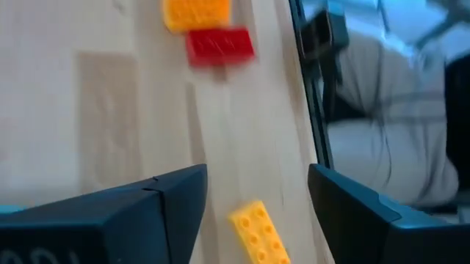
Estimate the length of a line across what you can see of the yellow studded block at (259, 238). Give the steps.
Real size ≈ 3.1 cm
Opposite edges: (245, 246), (276, 230)
Size in pixels = √((276 - 245)² + (246 - 230)²) = 35 px
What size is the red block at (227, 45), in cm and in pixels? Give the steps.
Real size ≈ 6.5 cm
Opposite edges: (187, 49), (251, 43)
Size in pixels = √((251 - 187)² + (49 - 43)²) = 64 px
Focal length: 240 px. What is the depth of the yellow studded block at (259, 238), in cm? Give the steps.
Distance = focal length · real size / size in pixels = 240 · 3.1 / 35 = 21.3 cm
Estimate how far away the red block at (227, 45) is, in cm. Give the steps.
Distance = focal length · real size / size in pixels = 240 · 6.5 / 64 = 24.4 cm
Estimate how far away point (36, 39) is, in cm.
19.2
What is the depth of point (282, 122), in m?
0.264
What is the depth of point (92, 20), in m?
0.211
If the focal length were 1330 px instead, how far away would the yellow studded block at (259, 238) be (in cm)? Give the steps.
Distance = focal length · real size / size in pixels = 1330 · 3.1 / 35 = 117.8 cm
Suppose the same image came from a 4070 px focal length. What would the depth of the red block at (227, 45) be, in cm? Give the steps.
Distance = focal length · real size / size in pixels = 4070 · 6.5 / 64 = 413.4 cm
